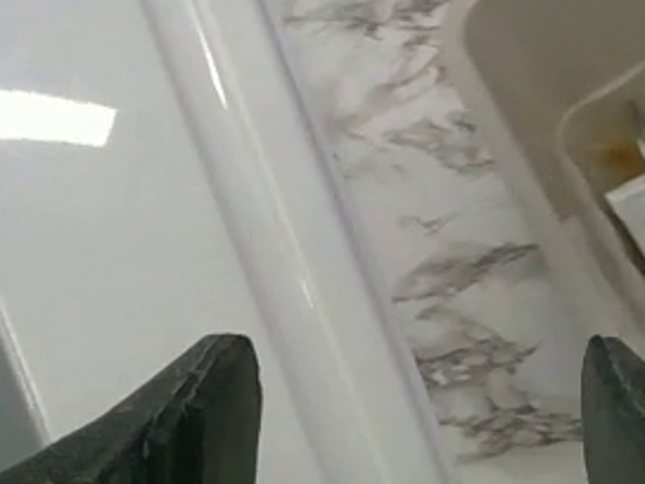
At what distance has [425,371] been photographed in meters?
0.54

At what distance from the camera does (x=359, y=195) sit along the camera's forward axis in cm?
59.7

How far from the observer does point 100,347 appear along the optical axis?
248 millimetres

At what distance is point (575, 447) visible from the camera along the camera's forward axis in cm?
48.7

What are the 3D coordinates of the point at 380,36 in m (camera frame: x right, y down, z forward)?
(0.037, -0.126, 0.631)

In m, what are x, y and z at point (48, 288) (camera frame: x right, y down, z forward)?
(-0.062, 0.011, 0.249)

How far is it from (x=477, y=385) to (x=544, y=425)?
4.2cm

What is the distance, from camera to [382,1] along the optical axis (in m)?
0.64

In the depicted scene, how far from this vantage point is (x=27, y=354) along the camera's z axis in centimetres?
24.7

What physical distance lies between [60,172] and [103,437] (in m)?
0.15

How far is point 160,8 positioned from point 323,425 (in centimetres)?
11.0

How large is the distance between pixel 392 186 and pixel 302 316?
33.4 centimetres

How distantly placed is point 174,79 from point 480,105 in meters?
0.17

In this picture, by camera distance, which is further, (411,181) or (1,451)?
(411,181)

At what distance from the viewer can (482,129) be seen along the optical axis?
39.7 centimetres

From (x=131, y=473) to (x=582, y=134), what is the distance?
1.408 ft

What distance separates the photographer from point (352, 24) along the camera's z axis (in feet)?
2.12

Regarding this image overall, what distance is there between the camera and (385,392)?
0.852 feet

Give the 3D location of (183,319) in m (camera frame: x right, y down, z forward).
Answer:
(-0.032, 0.018, 0.251)
